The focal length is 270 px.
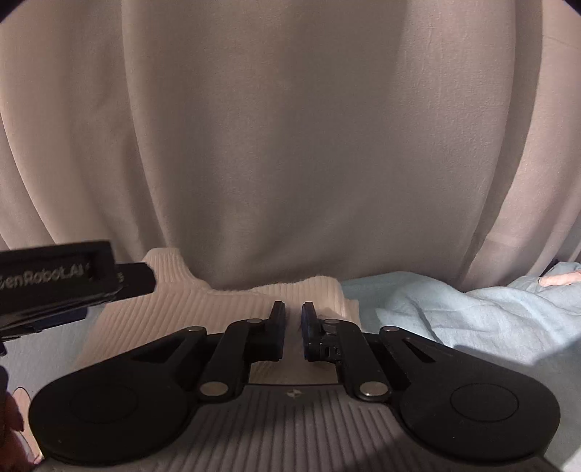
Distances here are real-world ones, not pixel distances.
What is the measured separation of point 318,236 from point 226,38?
17.7 cm

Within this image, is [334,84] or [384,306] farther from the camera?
[384,306]

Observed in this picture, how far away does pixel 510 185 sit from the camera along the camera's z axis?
0.211 meters

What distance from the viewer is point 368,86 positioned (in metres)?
0.156

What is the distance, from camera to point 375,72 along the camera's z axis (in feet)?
0.489

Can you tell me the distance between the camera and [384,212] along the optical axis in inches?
8.88

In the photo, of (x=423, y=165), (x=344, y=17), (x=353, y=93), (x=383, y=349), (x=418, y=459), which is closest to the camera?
(x=418, y=459)

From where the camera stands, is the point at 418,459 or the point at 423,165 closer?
the point at 418,459

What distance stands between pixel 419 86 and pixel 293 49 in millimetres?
90

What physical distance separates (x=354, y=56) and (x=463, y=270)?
0.252m

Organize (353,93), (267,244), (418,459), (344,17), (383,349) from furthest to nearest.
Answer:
(267,244)
(353,93)
(344,17)
(383,349)
(418,459)

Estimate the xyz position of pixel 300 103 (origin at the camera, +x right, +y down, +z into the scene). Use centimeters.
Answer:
(0.3, -9.9, 16.5)

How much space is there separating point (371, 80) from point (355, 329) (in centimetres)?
15.8

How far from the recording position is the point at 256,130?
0.177 metres

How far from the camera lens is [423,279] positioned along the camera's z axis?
242mm

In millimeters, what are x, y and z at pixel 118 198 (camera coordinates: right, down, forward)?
(-160, -47, 206)

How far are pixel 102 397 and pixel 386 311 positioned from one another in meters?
0.190

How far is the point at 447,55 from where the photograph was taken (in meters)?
0.133

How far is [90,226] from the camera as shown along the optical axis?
221 millimetres

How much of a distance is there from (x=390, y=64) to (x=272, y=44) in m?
0.079

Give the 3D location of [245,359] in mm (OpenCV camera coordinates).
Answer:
(-14, 32, 74)

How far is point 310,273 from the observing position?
270 mm
